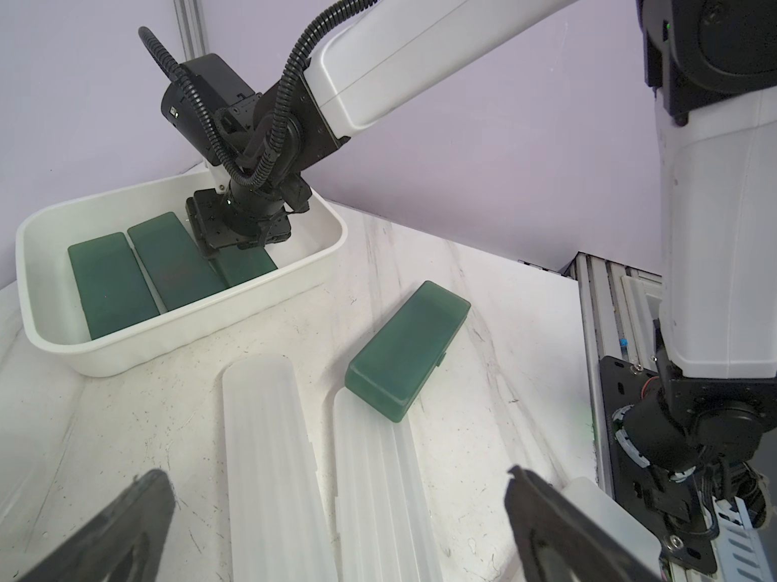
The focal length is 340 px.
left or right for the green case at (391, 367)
Right.
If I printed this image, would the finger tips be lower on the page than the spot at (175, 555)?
No.
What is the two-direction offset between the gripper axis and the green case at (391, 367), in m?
0.047 m to the right, then 0.129 m down.
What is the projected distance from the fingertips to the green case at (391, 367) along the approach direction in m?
About 0.216 m.
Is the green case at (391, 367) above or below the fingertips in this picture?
Above.
